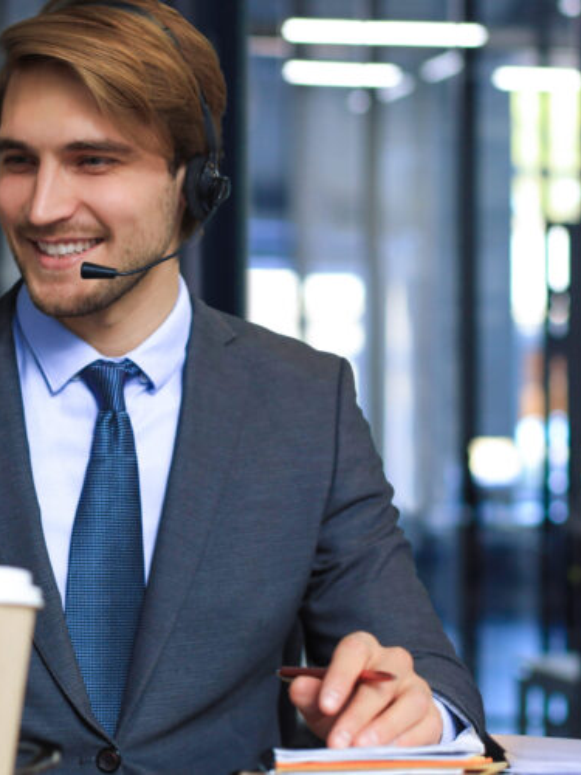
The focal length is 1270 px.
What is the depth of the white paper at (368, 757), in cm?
89.1
